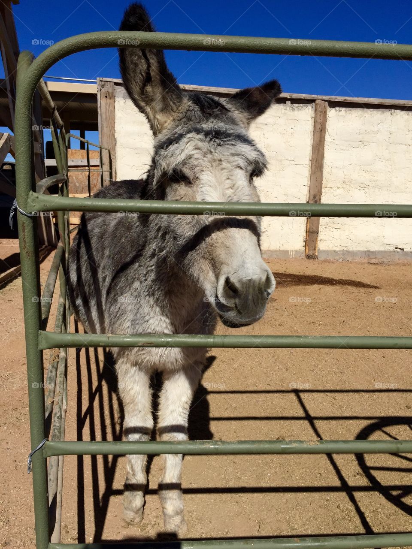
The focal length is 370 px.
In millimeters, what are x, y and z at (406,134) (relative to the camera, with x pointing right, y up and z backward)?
(5226, 3657, -9750)

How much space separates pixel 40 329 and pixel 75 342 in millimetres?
138

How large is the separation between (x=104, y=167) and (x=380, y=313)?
6488 mm

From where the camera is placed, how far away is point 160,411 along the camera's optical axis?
2797mm

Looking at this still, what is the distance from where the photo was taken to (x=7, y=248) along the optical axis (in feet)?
26.9

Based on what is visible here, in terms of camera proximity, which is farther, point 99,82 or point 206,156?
point 99,82

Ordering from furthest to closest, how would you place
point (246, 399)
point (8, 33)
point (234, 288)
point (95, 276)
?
point (8, 33) > point (246, 399) > point (95, 276) > point (234, 288)

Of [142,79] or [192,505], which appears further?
[192,505]

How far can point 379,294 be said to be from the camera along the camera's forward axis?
23.9 feet

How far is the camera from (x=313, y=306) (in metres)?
6.40

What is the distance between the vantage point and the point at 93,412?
11.8 feet

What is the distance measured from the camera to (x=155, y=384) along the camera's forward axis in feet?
11.6

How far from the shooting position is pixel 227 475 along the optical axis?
2881mm

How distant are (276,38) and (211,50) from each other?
8.1 inches

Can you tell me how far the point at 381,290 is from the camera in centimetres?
755

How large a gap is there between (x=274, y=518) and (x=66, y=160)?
146 inches

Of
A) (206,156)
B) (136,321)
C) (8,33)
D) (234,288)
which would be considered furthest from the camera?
(8,33)

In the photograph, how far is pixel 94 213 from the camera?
13.9 feet

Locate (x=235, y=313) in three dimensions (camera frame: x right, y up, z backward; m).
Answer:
(0.12, -0.16, -1.54)

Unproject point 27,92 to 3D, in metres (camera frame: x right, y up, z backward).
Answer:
(-0.55, 0.56, -1.16)

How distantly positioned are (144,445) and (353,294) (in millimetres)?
6566

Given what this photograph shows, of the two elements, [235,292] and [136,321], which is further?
[136,321]

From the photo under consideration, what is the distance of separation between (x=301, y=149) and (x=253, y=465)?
8252 mm
